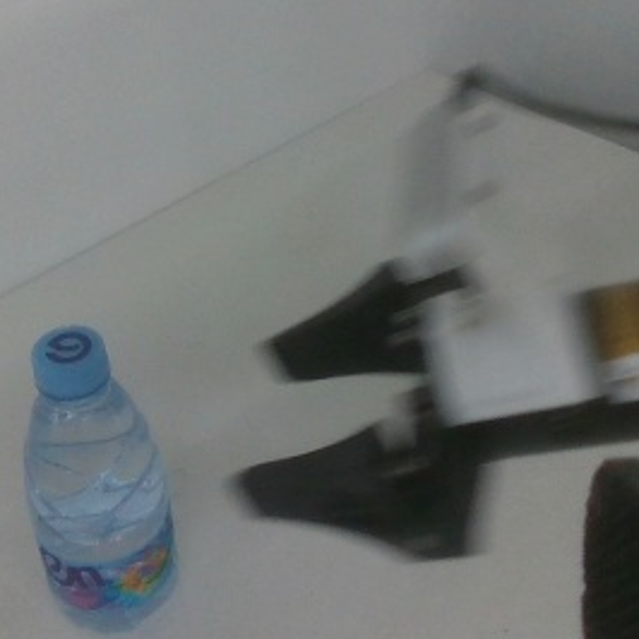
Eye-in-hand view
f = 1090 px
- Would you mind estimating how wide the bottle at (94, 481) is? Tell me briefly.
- Side to side, the width of the bottle at (94, 481) is about 6.2 cm.
